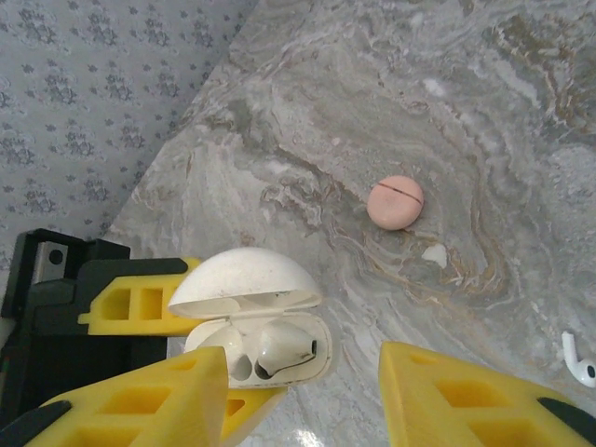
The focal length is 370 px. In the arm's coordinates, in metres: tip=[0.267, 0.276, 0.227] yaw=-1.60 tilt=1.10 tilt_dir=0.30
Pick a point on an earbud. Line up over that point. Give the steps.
Earbud: pixel (289, 346)
Spot straight below the gripper: (321, 367)
Gap right in the picture ≈ -0.005 m
Gap up in the picture ≈ 0.005 m
Picture right, in the arm's axes = (cos(yaw), sin(yaw)) = (cos(-1.60), sin(-1.60)) = (-0.029, -1.000)
Picture up, in the arm's axes = (-sin(yaw), cos(yaw)) = (1.000, -0.029)
Move = gap right × picture right + gap up × picture up = -0.005 × (-0.029, -1.000) + 0.005 × (1.000, -0.029) = (0.005, 0.005) m
Goal = tip + move = (0.267, 0.276) + (0.005, 0.005) = (0.272, 0.281) m
Length of the move = √(0.005² + 0.005²) = 0.007 m
Lined up to begin with (within 0.02 m)? 0.007 < 0.02, so yes
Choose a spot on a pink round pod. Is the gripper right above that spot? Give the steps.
Pink round pod: pixel (396, 199)
Spot straight below the gripper: (321, 367)
Gap right in the picture ≈ -0.015 m (measured parallel to the ground, though from here the point appears right of the landing spot)
Gap up in the picture ≈ 0.165 m
Picture right, in the arm's axes = (cos(yaw), sin(yaw)) = (cos(-1.60), sin(-1.60)) = (-0.029, -1.000)
Picture up, in the arm's axes = (-sin(yaw), cos(yaw)) = (1.000, -0.029)
Move = gap right × picture right + gap up × picture up = -0.015 × (-0.029, -1.000) + 0.165 × (1.000, -0.029) = (0.165, 0.010) m
Goal = tip + move = (0.267, 0.276) + (0.165, 0.010) = (0.432, 0.286) m
Length of the move = √(0.165² + 0.010²) = 0.165 m
Lined up (within 0.02 m)? 0.165 ≥ 0.02, so no
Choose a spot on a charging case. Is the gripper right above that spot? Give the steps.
Charging case: pixel (245, 289)
Spot straight below the gripper: (321, 367)
Gap right in the picture ≈ -0.010 m
Gap up in the picture ≈ 0.018 m
Picture right, in the arm's axes = (cos(yaw), sin(yaw)) = (cos(-1.60), sin(-1.60)) = (-0.029, -1.000)
Picture up, in the arm's axes = (-sin(yaw), cos(yaw)) = (1.000, -0.029)
Move = gap right × picture right + gap up × picture up = -0.010 × (-0.029, -1.000) + 0.018 × (1.000, -0.029) = (0.018, 0.009) m
Goal = tip + move = (0.267, 0.276) + (0.018, 0.009) = (0.285, 0.285) m
Length of the move = √(0.018² + 0.009²) = 0.02012 m
Lined up (within 0.02 m)? 0.02012 ≥ 0.02, so no
